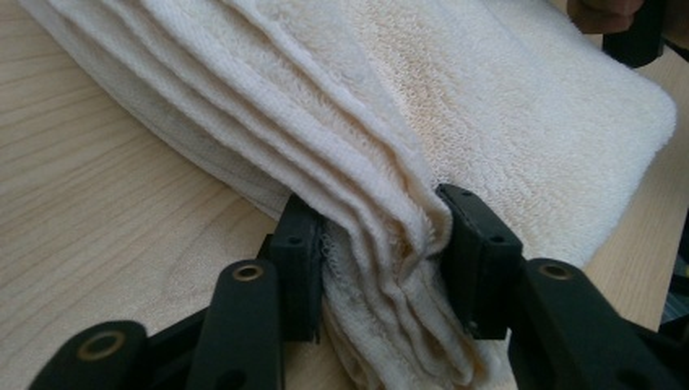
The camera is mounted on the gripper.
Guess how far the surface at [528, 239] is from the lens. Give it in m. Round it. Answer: 0.09 m
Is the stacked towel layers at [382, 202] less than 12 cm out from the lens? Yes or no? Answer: yes
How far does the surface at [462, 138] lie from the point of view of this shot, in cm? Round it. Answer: 10 cm
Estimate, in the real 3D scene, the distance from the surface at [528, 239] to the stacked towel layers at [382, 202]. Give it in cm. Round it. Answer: 4 cm
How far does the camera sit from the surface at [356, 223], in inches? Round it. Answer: 3 in
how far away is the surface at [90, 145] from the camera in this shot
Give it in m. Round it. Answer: 0.10 m
